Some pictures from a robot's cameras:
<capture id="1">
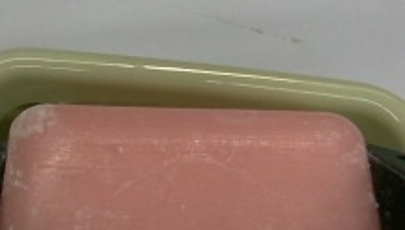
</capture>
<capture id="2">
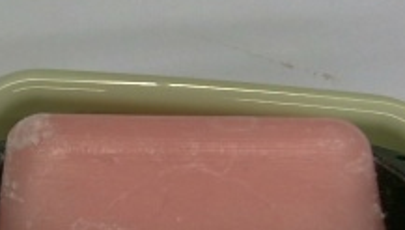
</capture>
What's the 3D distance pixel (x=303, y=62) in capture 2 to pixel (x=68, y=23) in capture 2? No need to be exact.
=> approx. 3 inches
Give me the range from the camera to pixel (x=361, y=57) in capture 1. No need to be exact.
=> approx. 6 inches
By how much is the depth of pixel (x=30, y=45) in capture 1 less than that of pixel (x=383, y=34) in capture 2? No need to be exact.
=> 1 inch
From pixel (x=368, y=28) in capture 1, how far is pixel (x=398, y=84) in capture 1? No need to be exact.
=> approx. 1 inch
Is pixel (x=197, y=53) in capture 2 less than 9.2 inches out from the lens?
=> yep
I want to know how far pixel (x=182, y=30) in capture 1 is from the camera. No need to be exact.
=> approx. 6 inches
